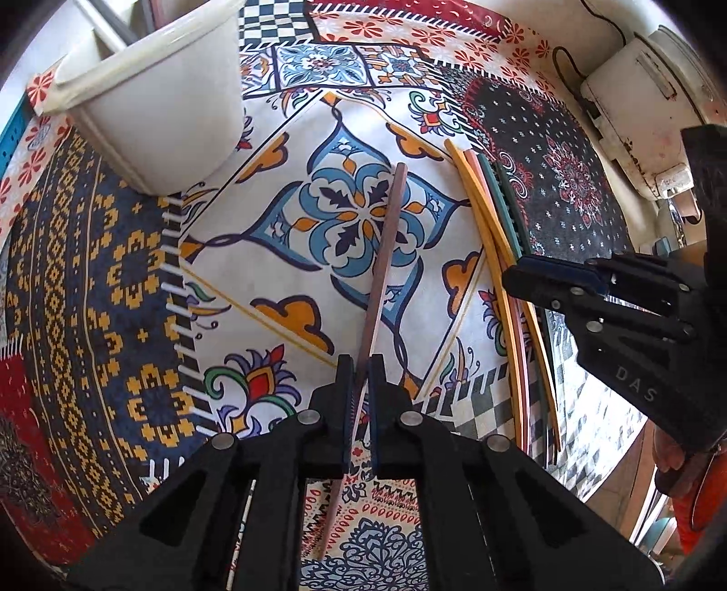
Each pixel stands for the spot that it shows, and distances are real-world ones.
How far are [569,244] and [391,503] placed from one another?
22.9 cm

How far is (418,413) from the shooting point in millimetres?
79

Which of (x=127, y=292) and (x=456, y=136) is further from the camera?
(x=456, y=136)

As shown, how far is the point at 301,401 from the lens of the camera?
0.394 feet

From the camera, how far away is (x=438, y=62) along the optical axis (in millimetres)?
190

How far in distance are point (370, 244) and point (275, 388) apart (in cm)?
8.4

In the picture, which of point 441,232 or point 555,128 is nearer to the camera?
point 441,232

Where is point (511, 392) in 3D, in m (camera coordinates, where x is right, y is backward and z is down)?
(0.092, -0.148, 0.062)

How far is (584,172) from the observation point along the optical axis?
218mm

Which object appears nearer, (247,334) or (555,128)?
(247,334)

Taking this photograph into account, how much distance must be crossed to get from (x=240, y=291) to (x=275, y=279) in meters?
0.018

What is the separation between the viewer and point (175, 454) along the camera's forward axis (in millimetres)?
98

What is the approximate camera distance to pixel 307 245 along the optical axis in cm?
13.3

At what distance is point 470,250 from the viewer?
156 millimetres

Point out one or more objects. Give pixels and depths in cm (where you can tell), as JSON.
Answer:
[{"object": "mauve chopstick", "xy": [384, 258], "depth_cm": 13.9}, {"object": "white cup", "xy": [155, 104]}, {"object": "white appliance", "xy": [636, 117]}]

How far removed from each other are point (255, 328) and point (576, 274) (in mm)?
164

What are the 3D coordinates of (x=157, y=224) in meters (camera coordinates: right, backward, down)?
(-0.109, -0.115, -0.036)

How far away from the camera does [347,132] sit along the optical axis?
0.149 metres
